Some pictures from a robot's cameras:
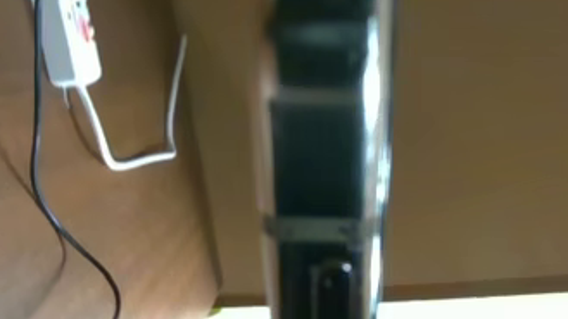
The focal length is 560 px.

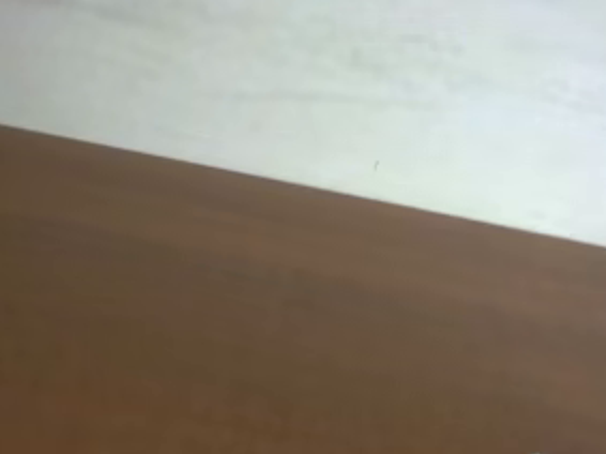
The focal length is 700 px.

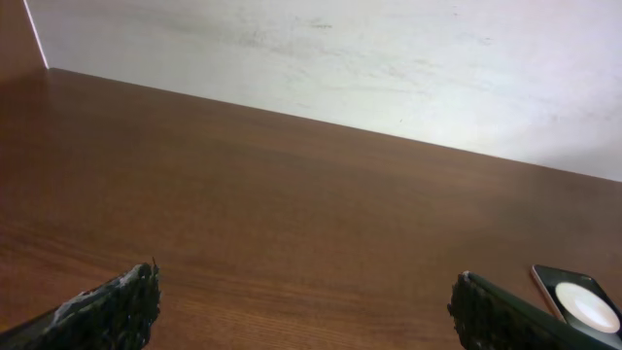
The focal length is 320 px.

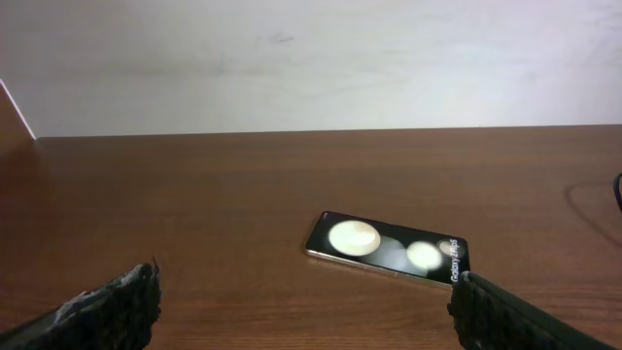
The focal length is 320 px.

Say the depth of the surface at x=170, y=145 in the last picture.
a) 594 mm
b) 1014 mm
a)
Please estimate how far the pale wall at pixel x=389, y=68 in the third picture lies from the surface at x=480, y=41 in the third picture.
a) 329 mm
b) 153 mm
b)
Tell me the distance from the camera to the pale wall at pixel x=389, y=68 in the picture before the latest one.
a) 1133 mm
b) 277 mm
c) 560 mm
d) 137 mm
c)
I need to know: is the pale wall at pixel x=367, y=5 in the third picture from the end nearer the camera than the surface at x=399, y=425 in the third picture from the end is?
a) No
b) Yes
a)
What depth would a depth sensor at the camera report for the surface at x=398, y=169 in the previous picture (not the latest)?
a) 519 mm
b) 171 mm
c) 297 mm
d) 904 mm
a)
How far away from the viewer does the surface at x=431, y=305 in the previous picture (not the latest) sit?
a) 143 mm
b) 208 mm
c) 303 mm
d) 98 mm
c)
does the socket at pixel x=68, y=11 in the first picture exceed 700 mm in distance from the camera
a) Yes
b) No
b)
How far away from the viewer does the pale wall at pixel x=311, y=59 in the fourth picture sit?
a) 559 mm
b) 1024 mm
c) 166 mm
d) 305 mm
a)
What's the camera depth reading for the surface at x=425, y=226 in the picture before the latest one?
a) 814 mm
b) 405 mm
b)
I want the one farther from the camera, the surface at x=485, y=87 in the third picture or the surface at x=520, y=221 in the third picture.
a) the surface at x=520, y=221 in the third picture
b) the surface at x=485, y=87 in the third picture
b)
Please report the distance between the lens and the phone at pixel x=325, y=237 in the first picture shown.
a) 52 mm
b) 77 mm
a)
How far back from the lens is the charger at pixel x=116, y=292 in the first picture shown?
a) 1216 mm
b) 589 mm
b)
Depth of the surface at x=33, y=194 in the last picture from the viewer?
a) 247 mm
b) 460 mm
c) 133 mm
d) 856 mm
b)
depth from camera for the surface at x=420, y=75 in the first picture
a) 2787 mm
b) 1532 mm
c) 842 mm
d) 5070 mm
c)
